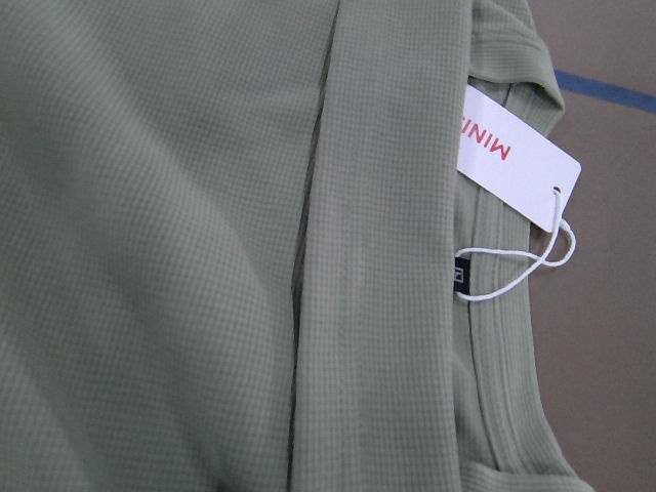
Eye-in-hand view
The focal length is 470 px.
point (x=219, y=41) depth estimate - 18.2 cm
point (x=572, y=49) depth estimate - 23.0 cm
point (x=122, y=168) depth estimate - 15.5 cm
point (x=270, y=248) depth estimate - 16.4 cm
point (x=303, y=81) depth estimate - 18.7 cm
